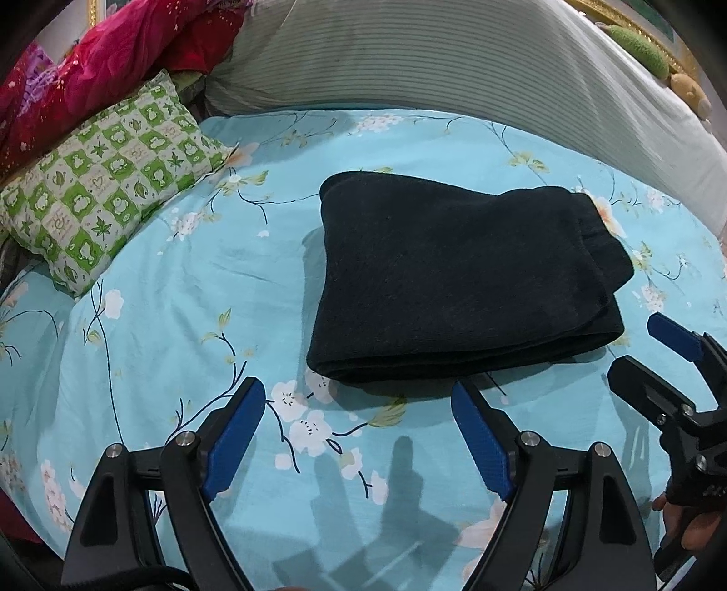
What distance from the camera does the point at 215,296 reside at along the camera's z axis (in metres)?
0.22

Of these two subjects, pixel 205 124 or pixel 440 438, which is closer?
pixel 440 438

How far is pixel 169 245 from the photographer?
0.25 m

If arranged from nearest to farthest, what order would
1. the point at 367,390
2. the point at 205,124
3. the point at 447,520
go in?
the point at 447,520
the point at 367,390
the point at 205,124

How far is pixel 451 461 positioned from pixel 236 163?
0.44 m

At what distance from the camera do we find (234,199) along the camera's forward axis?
0.30 m

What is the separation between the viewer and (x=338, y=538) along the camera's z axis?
113 mm

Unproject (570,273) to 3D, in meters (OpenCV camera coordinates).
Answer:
(0.147, -0.022, 0.153)

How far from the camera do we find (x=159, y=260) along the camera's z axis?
0.24 m

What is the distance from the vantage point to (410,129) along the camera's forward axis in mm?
357

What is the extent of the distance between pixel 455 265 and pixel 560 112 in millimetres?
458

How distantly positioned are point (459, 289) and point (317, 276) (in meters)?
0.12

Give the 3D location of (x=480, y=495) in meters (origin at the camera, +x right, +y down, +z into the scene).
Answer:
(0.071, 0.111, 0.125)

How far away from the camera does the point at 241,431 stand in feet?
0.29

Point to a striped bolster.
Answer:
(455, 68)

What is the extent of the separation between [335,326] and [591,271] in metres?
0.18

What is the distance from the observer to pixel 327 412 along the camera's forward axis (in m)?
0.16

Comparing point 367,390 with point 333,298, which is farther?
point 367,390
